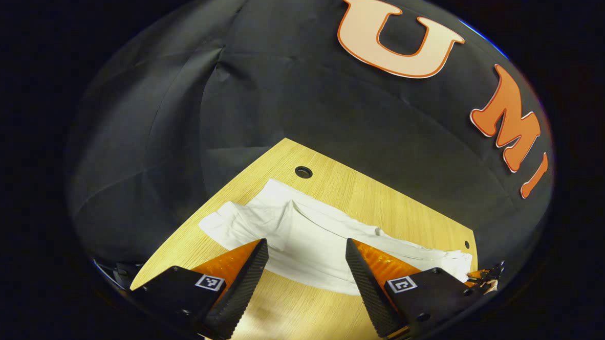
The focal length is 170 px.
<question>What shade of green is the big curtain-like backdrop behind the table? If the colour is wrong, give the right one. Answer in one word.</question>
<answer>Black</answer>
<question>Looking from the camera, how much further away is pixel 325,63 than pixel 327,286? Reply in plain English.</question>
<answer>About 11.5 cm further away.</answer>
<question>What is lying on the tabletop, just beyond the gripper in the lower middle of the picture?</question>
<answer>It is a piece of white fabric, possibly a garment.</answer>
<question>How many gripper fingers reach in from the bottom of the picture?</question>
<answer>There are two gripper fingers.</answer>
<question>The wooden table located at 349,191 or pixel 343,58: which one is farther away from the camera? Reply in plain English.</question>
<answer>The wooden table located at 349,191 is further away.</answer>
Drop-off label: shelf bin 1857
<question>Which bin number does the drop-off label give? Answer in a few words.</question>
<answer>Shelf bin 1857</answer>
